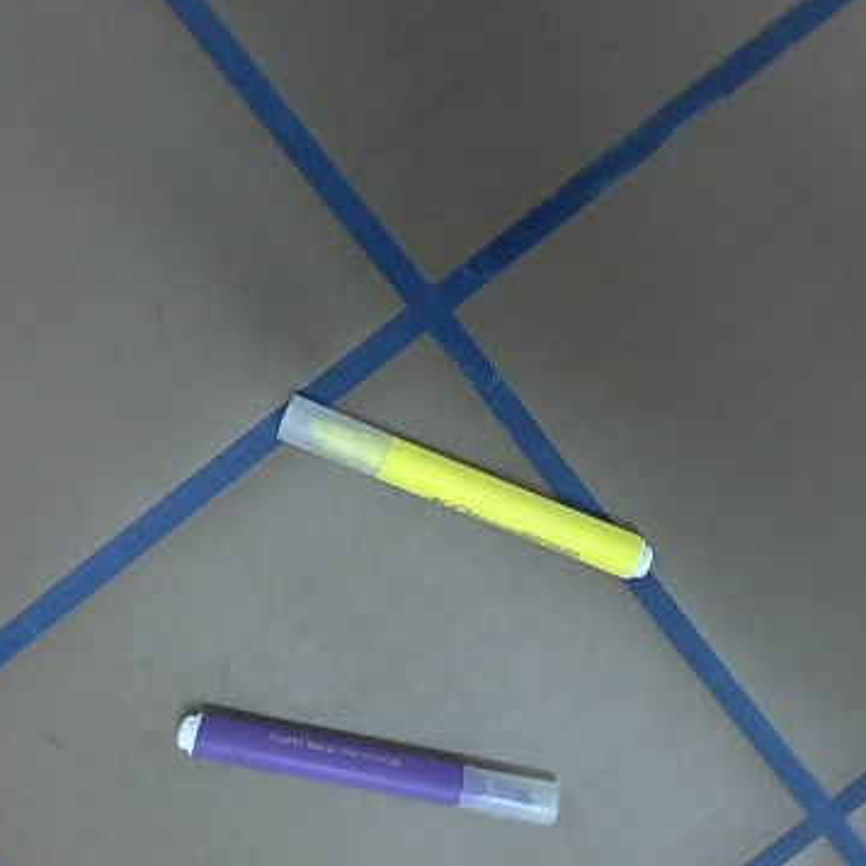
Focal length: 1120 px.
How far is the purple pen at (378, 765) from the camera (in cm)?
38.9
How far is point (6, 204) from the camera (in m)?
0.352
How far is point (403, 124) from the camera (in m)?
0.361
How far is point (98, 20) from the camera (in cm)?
34.5
